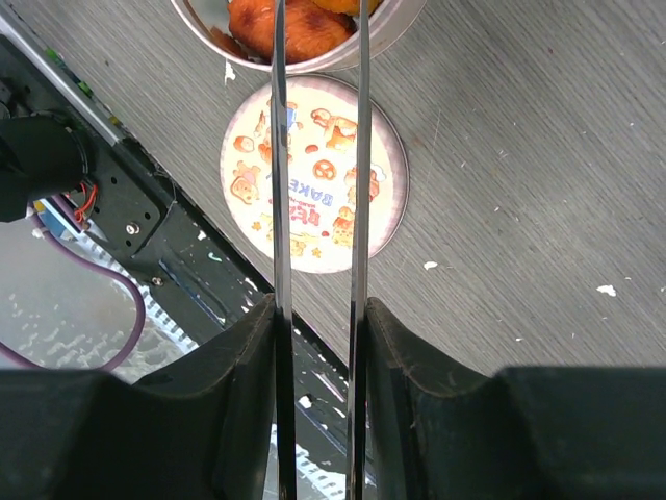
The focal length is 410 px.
Give the lateral move that would center the gripper on the food at x=315, y=30.
Answer: 0.4 cm to the left, approximately.
How far in the gripper's pointing direction does the food at x=315, y=30 lie beyond the fingertips?
Answer: Roughly 14.8 cm.
